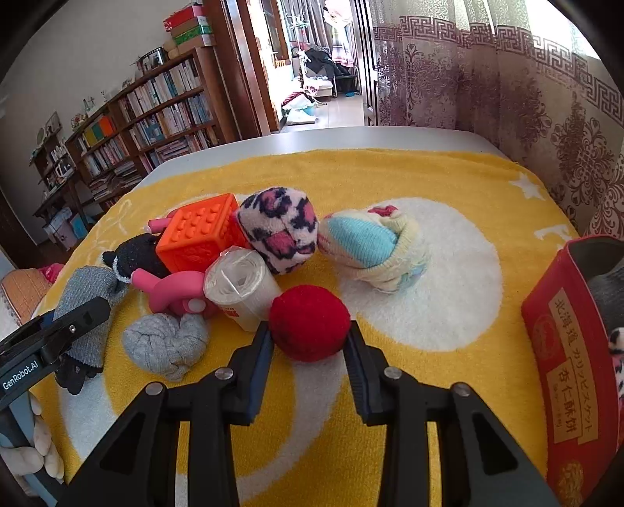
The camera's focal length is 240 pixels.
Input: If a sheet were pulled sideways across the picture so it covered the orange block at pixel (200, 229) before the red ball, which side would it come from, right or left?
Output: left
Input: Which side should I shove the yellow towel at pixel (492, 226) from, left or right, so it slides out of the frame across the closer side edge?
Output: left
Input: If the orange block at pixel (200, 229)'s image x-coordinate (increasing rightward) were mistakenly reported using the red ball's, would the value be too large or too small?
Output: too large
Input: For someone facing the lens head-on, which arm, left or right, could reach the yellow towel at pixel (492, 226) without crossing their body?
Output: left
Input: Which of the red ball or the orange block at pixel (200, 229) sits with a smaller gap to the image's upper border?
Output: the orange block
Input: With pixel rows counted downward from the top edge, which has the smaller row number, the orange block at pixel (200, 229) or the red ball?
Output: the orange block
